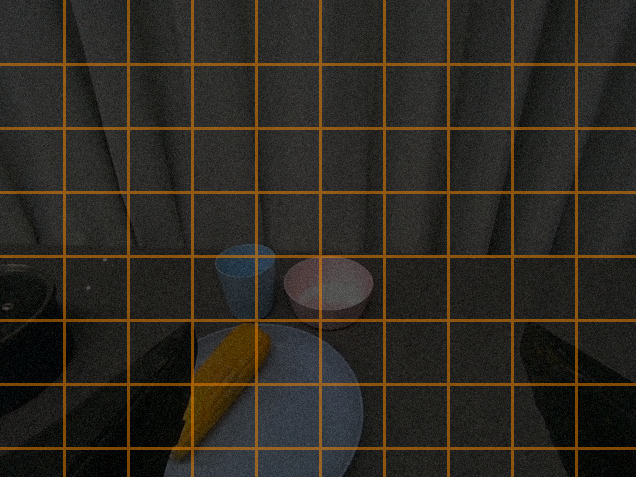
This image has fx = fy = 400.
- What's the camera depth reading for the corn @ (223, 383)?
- 15.1 in.
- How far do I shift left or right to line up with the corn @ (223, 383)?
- Probably 4.0 in left.
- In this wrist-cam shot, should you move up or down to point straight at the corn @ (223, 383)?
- Down, in the image.
